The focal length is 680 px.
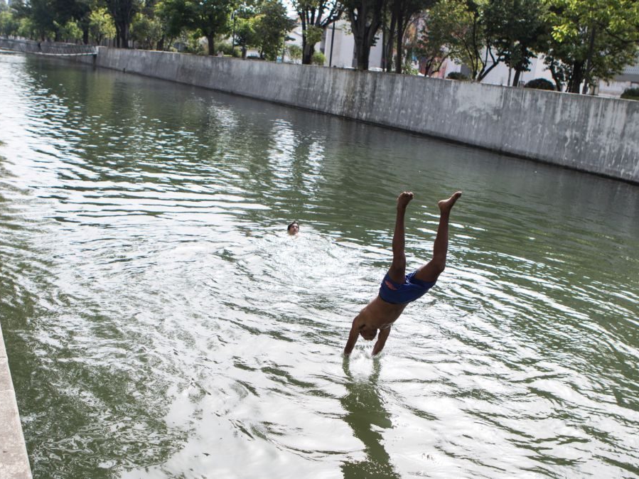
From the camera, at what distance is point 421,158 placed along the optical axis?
2241 cm

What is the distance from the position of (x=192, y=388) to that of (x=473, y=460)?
261cm

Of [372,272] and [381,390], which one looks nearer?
[381,390]

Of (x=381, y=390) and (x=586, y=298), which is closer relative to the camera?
(x=381, y=390)

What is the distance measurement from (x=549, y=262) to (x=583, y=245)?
1872mm

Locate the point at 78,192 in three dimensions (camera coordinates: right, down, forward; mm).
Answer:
(-4726, -913, 13164)

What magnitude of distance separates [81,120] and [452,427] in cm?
2103

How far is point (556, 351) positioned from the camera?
26.1ft

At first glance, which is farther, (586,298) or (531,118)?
(531,118)

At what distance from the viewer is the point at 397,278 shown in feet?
20.8

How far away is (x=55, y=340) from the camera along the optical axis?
698 centimetres

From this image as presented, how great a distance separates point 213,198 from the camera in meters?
13.9

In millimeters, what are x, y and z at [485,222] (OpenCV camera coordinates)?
(3435, -345, 14056)

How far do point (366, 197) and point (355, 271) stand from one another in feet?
17.8

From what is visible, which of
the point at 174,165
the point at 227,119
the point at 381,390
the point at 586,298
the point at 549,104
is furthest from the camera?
the point at 227,119

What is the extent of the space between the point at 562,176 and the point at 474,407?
55.3 feet

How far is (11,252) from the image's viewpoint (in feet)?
30.8

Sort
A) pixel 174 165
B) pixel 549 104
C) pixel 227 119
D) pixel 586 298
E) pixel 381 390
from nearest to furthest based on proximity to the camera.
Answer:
pixel 381 390 < pixel 586 298 < pixel 174 165 < pixel 549 104 < pixel 227 119

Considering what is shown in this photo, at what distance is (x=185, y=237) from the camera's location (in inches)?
432

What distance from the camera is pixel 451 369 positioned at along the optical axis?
7.31m

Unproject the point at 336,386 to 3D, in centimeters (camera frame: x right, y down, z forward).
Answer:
(17, 147, 674)

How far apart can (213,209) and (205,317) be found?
17.4 ft

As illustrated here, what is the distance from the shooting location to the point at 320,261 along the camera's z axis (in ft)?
34.1
